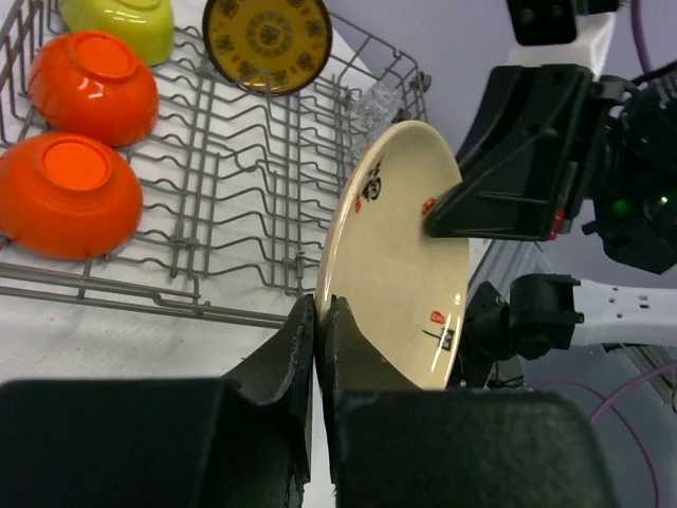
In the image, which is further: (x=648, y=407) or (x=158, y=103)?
(x=648, y=407)

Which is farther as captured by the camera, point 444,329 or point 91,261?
point 91,261

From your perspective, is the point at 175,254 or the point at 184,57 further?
the point at 184,57

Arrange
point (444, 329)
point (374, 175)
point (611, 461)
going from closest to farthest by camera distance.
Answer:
point (374, 175), point (444, 329), point (611, 461)

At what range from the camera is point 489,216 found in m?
0.236

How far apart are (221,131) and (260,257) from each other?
6.31 inches

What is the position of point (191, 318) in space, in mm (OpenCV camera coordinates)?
(-132, 52, 354)

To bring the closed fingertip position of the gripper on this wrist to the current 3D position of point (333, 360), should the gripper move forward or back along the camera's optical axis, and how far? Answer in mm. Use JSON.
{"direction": "back", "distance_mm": 58}

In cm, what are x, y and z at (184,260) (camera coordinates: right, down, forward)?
(-15.4, 0.3, 39.5)

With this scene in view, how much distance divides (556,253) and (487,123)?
0.597 metres

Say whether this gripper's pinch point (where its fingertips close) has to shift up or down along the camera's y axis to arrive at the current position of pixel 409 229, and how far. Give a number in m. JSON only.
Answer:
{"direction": "up", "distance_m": 0.039}

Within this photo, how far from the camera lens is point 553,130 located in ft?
0.749

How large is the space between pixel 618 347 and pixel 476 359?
1.435ft

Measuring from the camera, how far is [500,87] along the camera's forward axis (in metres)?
0.249

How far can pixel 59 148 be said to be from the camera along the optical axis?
310 millimetres

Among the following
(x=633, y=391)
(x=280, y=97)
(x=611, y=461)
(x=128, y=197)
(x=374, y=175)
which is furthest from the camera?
(x=633, y=391)

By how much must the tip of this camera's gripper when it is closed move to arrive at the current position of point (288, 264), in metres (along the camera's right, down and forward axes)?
(-0.055, -0.017, 0.308)

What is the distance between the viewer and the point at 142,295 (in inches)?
12.23

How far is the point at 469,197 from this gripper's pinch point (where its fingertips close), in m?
0.119

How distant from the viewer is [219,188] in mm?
448

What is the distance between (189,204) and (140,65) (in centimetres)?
13.6

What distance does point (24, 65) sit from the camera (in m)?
0.383

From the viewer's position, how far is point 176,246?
0.391 m

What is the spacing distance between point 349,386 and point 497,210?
192 millimetres

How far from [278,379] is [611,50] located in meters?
0.700

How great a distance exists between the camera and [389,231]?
20.0cm

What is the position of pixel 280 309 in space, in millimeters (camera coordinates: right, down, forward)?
(-68, 55, 435)
